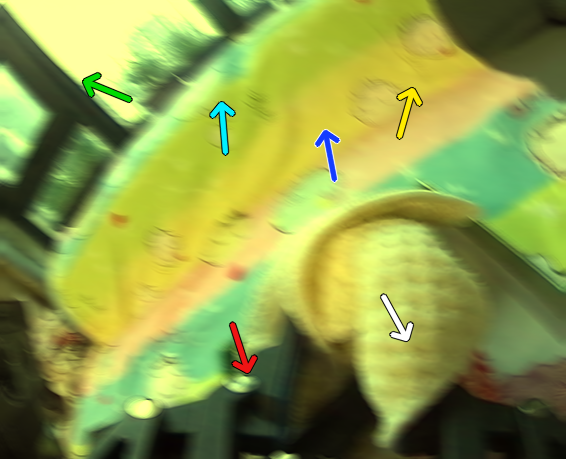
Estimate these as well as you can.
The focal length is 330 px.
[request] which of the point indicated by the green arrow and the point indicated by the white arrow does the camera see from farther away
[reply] point indicated by the green arrow
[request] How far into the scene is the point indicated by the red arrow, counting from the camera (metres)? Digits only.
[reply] 0.089
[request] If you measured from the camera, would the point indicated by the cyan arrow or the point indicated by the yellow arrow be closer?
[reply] point indicated by the yellow arrow
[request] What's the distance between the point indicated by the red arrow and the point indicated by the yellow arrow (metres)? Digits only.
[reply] 0.439
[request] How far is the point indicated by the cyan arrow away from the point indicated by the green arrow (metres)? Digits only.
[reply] 0.943
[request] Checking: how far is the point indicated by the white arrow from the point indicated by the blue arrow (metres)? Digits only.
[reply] 0.415
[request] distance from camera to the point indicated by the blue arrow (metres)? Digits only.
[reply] 0.450
